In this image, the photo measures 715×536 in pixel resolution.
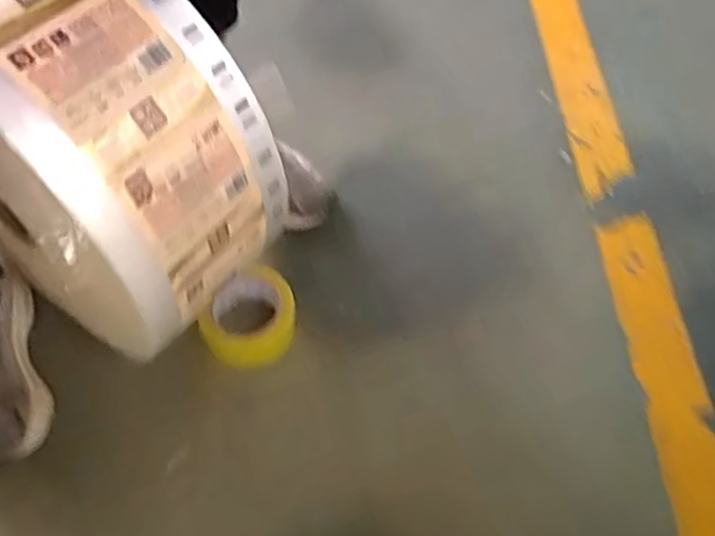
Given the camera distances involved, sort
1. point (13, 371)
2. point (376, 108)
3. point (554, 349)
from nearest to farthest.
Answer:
1. point (13, 371)
2. point (554, 349)
3. point (376, 108)

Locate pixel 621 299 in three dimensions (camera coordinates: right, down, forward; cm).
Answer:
(34.4, 4.1, 85.7)

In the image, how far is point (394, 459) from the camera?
0.722 meters

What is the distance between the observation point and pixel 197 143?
535 millimetres

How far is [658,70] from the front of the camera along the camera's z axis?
1318mm

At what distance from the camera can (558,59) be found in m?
1.068

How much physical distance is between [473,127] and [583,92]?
18.5 centimetres

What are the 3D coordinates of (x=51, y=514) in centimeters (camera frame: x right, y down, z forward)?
(-31.1, 25.1, 66.7)

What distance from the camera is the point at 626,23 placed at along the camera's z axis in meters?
1.386

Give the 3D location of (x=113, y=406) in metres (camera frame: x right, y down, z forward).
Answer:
(-0.273, 0.155, 0.735)

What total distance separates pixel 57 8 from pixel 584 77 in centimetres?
81.2

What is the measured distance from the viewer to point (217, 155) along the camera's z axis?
0.549 m

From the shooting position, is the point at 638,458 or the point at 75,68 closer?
the point at 75,68

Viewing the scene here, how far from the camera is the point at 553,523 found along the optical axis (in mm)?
681

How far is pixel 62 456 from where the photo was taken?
2.285 ft

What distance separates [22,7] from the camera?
0.479 meters

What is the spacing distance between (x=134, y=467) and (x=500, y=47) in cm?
84.3

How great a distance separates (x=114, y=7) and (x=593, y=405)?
653 millimetres

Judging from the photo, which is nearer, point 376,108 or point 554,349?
point 554,349

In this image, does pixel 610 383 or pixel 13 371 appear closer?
pixel 13 371

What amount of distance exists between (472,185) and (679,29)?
2.248 feet

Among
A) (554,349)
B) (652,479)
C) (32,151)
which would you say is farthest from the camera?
(554,349)

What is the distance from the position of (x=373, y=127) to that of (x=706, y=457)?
628 millimetres
